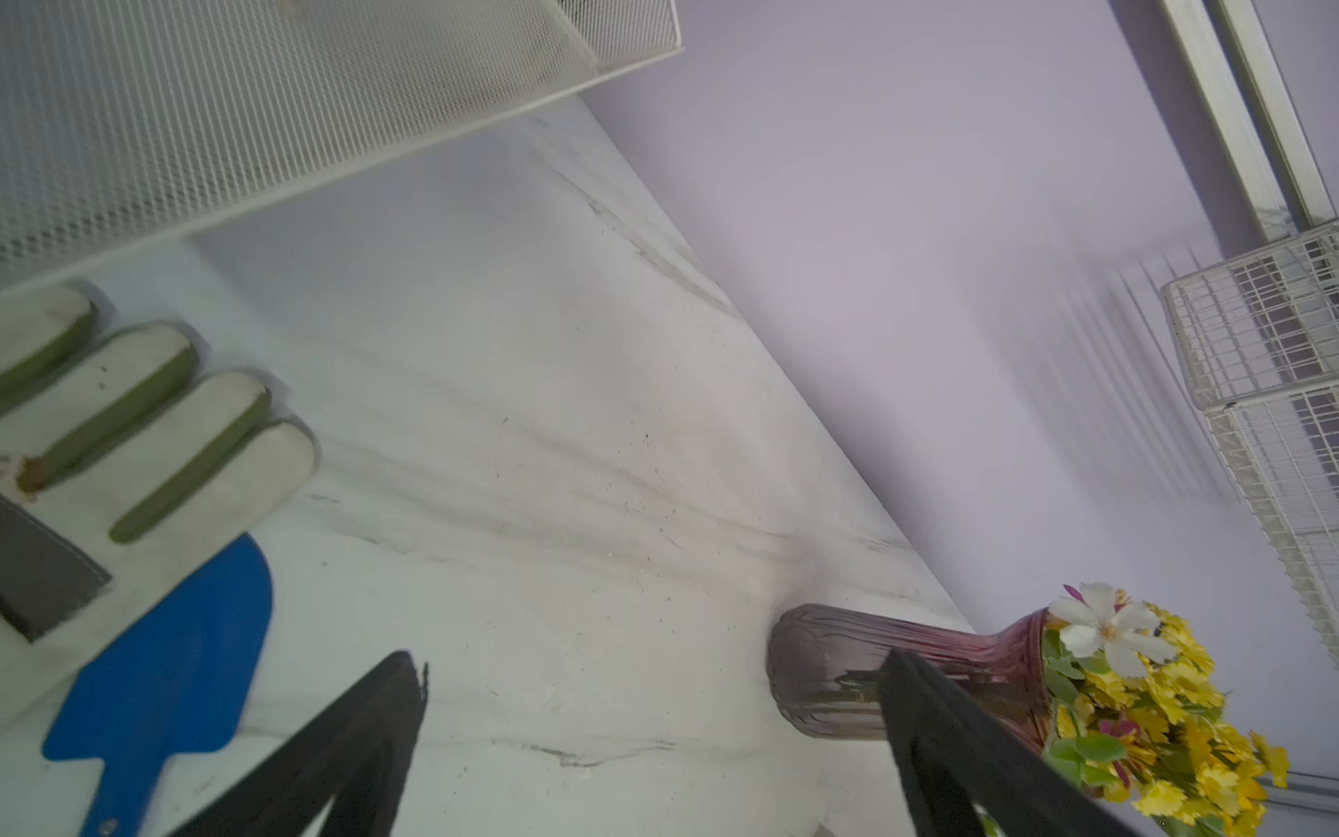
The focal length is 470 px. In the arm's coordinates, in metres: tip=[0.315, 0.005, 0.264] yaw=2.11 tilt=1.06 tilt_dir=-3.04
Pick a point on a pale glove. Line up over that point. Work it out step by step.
Pale glove: at (145, 434)
Where the gripper would land: (404, 661)
Error right in the image ≈ -0.142 m
Error up in the image ≈ 0.096 m
Image right, in the arm's axes = (cos(yaw), sin(yaw)) = (cos(2.11), sin(2.11)) = (-0.513, 0.858)
Image up, in the arm's axes = (-sin(yaw), cos(yaw)) = (-0.858, -0.513)
Move = error right × image right + error up × image up = -0.142 × (-0.513, 0.858) + 0.096 × (-0.858, -0.513) = (-0.010, -0.171) m
Goal = tip + move = (0.315, 0.005) + (-0.010, -0.171) = (0.305, -0.166) m
Length of the move = √((-0.010)² + (-0.171)²) = 0.171 m
Already lined up (within 0.02 m)? 0.171 ≥ 0.02, so no
